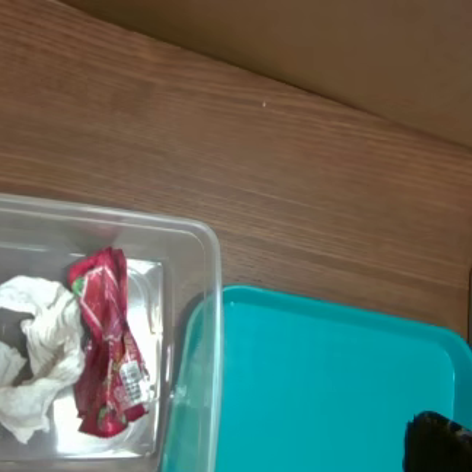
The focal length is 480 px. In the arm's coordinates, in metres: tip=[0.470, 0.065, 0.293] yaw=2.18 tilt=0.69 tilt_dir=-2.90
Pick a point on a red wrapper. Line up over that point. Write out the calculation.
Red wrapper: at (111, 388)
Where the gripper would land: (79, 370)
Error right in the picture ≈ 0.024 m
Error up in the picture ≈ -0.013 m
Picture right, in the arm's axes = (cos(yaw), sin(yaw)) = (cos(2.18), sin(2.18)) = (-0.572, 0.820)
Picture up, in the arm's axes = (-sin(yaw), cos(yaw)) = (-0.820, -0.572)
Move = error right · picture right + error up · picture up = 0.024 · (-0.572, 0.820) + (-0.013) · (-0.820, -0.572) = (-0.003, 0.027) m
Target = tip + move = (0.470, 0.065) + (-0.003, 0.027) = (0.467, 0.092) m
Distance to move = √((-0.003)² + 0.027²) = 0.027 m
Lined up to begin with (within 0.02 m)? 0.027 ≥ 0.02, so no
